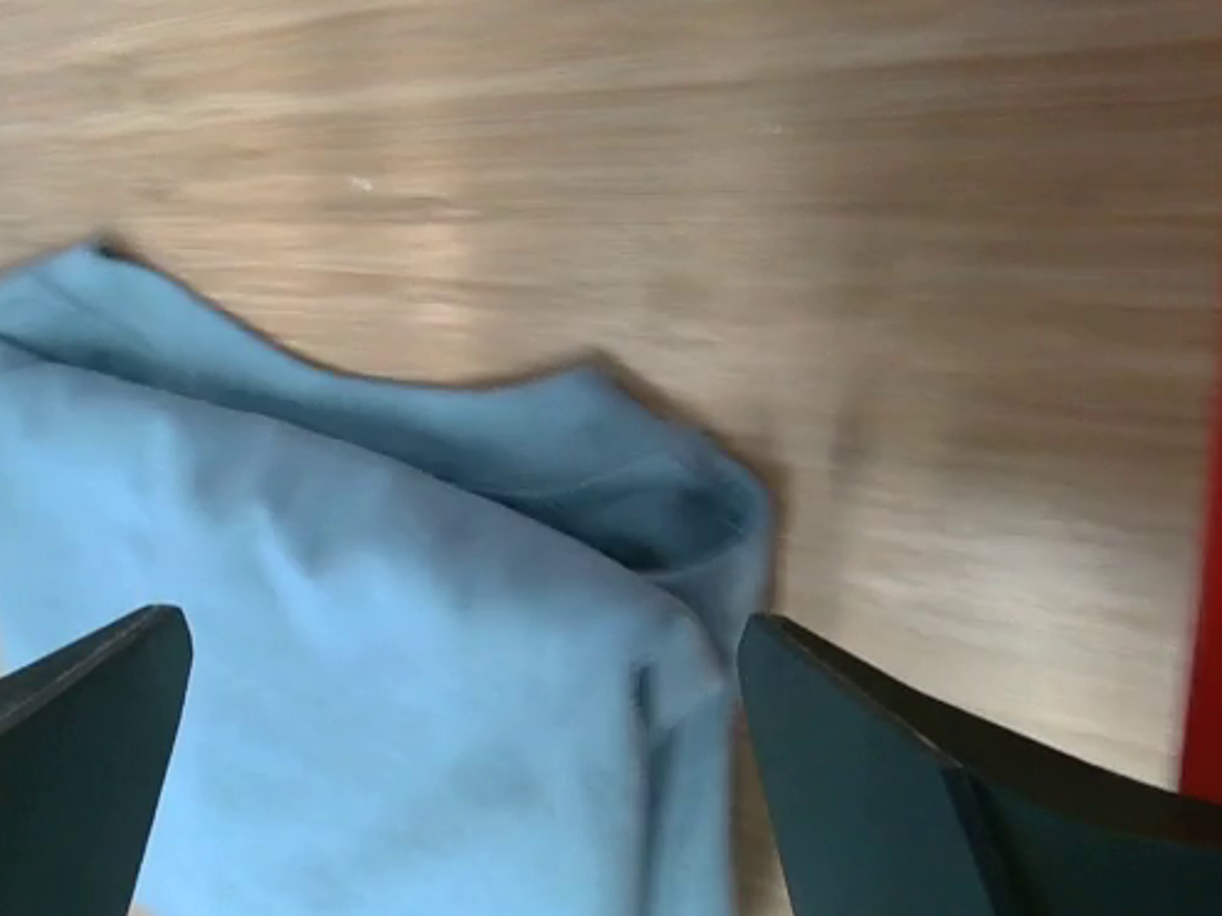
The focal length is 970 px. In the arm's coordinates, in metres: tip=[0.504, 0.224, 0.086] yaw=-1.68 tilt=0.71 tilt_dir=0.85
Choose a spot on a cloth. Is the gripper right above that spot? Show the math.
Cloth: pixel (440, 830)
Where the gripper would land: (566, 537)
Offset right in the image: about -0.018 m
Offset up in the image: about -0.072 m
Image right, in the arm's axes = (cos(yaw), sin(yaw)) = (cos(-1.68), sin(-1.68)) = (-0.109, -0.994)
Image up, in the arm's axes = (-sin(yaw), cos(yaw)) = (0.994, -0.109)
Move = offset right * image right + offset up * image up = -0.018 * (-0.109, -0.994) + (-0.072) * (0.994, -0.109) = (-0.070, 0.026) m
New position = tip + move = (0.504, 0.224) + (-0.070, 0.026) = (0.434, 0.250) m
Distance to move = sqrt((-0.070)^2 + 0.026^2) = 0.075 m
Lined up (within 0.02 m)? 0.075 >= 0.02, so no
